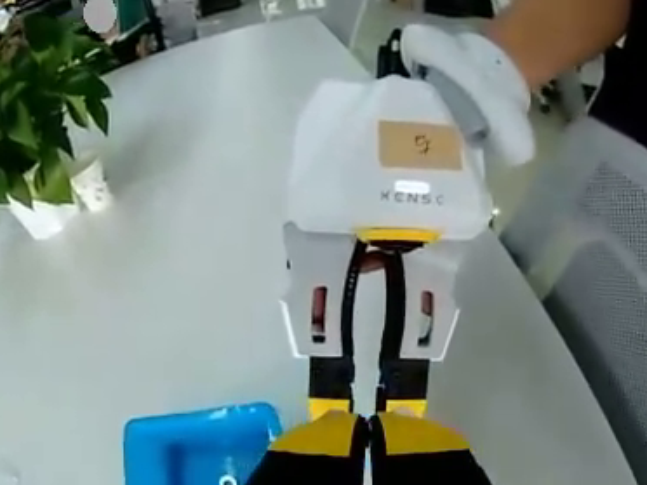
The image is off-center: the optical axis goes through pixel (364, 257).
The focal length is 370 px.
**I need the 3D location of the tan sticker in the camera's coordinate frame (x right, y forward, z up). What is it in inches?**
(0.5, 4.2, 1.2)

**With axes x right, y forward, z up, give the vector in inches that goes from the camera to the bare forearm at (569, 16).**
(5.8, 7.8, 6.6)

